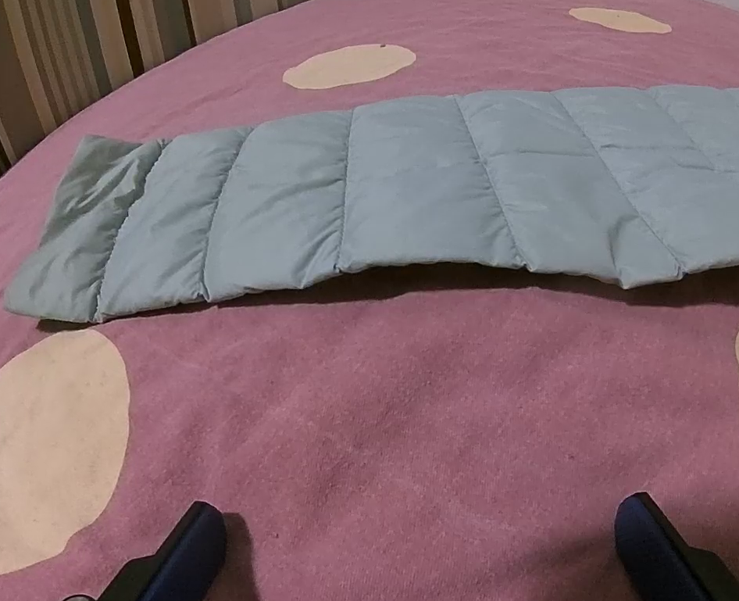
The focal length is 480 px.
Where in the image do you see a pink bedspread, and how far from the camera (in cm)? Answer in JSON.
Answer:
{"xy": [414, 436], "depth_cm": 11.0}

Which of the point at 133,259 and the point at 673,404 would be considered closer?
the point at 673,404

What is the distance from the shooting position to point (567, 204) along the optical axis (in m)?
0.147

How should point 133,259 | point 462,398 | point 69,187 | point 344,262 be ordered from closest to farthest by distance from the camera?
point 462,398 → point 344,262 → point 133,259 → point 69,187

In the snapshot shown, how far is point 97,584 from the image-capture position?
92 millimetres

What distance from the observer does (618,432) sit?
0.101 metres

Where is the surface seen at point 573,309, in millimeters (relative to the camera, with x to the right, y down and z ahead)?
(59, 1, 131)

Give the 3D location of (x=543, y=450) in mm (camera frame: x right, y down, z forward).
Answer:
(40, 34, 102)

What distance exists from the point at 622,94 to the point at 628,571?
0.224m

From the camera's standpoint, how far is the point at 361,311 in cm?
14.2

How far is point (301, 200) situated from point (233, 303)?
0.145 ft

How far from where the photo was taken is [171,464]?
114 millimetres

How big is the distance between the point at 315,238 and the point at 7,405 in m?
0.134

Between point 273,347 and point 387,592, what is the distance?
76 millimetres

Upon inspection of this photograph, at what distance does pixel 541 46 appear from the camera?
1.035 ft

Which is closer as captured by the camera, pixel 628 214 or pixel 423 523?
pixel 423 523

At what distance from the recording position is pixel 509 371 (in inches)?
4.69

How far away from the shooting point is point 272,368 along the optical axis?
13.2cm
